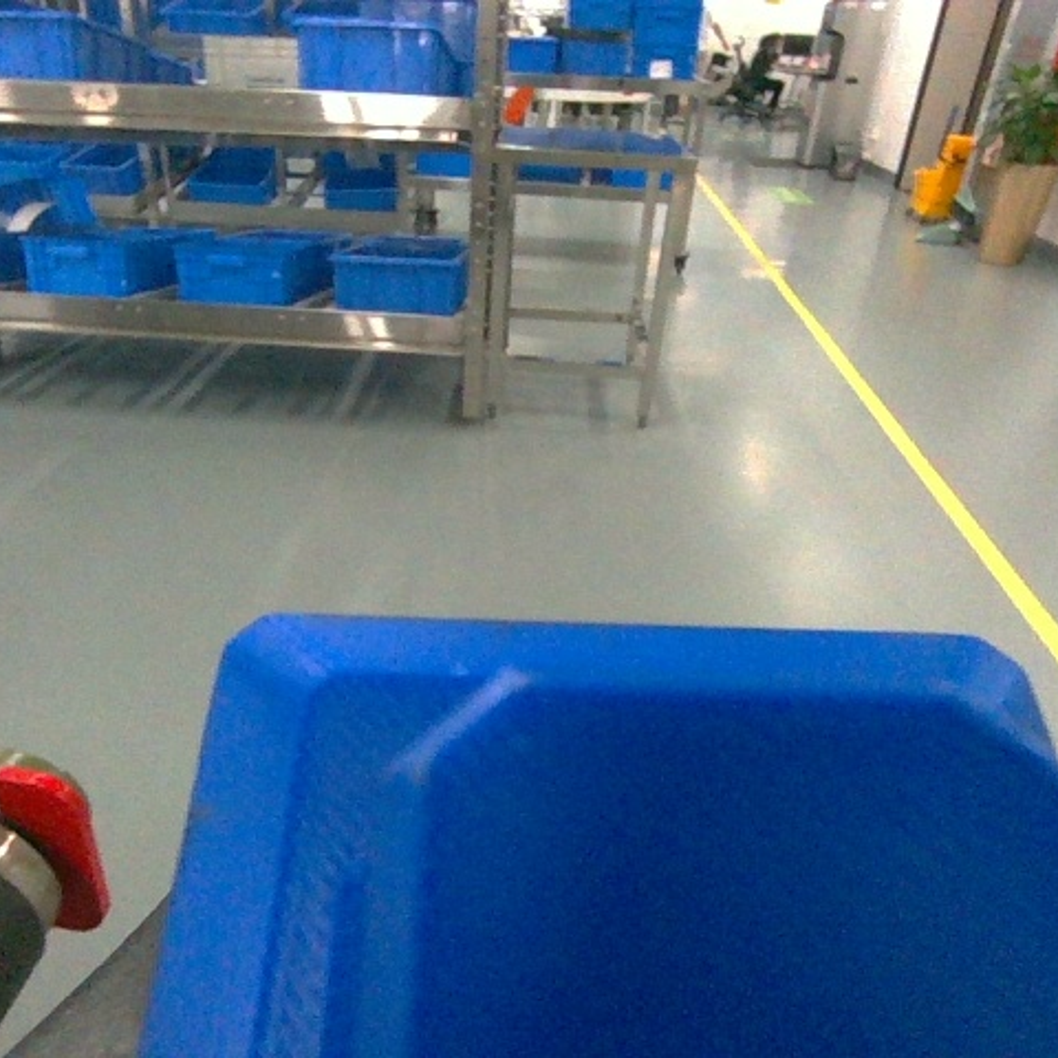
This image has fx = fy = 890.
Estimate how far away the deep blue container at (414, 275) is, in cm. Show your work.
Physical size: about 35.8 cm
Opposite edges: (336, 275), (466, 275)
Apparent size = 466 - 336 = 130 px
Distance = focal length * physical size / apparent size = 890 * 35.8 / 130 = 245.1 cm
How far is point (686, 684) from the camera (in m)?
0.060
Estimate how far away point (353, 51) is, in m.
2.144
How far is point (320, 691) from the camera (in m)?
0.068
